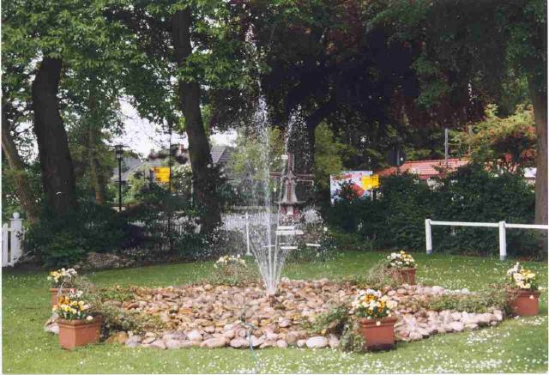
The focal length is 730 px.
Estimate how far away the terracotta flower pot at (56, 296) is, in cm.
935.9
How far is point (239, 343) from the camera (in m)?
7.246
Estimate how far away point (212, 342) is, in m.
7.309
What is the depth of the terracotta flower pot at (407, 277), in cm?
1068.8
